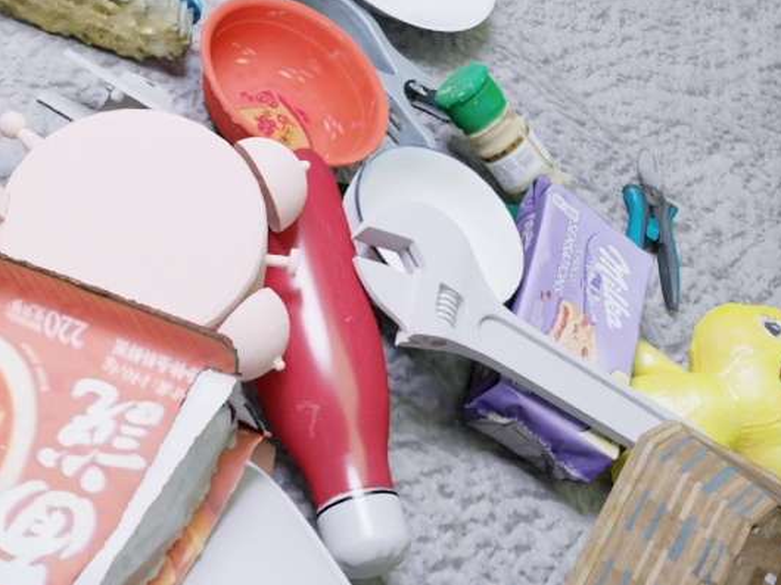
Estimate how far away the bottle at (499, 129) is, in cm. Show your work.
Opposite edges: (469, 62), (559, 184)
True span across the line of sight ≈ 10.3 cm
Span in pixels = √((559 - 469)² + (184 - 62)²) = 152 px
Focal length ≈ 1350 px
Depth = focal length · true span / span in pixels = 1350 · 10.3 / 152 = 91.5 cm
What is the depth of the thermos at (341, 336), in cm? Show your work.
Opposite edges: (295, 152), (352, 579)
True span across the line of sight ≈ 23.0 cm
Span in pixels = √((352 - 295)² + (579 - 152)²) = 431 px
Depth = focal length · true span / span in pixels = 1350 · 23.0 / 431 = 72.0 cm
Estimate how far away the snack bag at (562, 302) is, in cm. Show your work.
Opposite edges: (599, 216), (529, 463)
True span across the line of sight ≈ 16.2 cm
Span in pixels = √((599 - 529)² + (463 - 216)²) = 257 px
Depth = focal length · true span / span in pixels = 1350 · 16.2 / 257 = 85.1 cm
